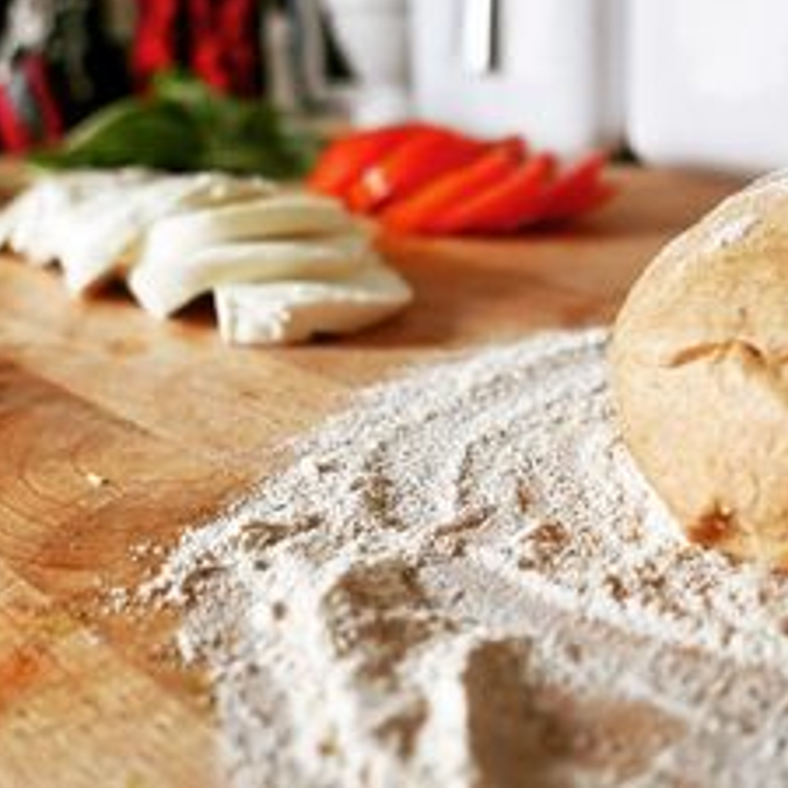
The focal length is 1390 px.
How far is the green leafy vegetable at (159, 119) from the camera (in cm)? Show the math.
Opposite edges: (34, 151), (309, 166)
Actual span ~ 12.4 cm
Apparent span = sqrt((309 - 34)**2 + (166 - 151)**2) = 275 px
Distance from the camera = focal length * actual span / apparent span = 1390 * 12.4 / 275 = 62.7 cm
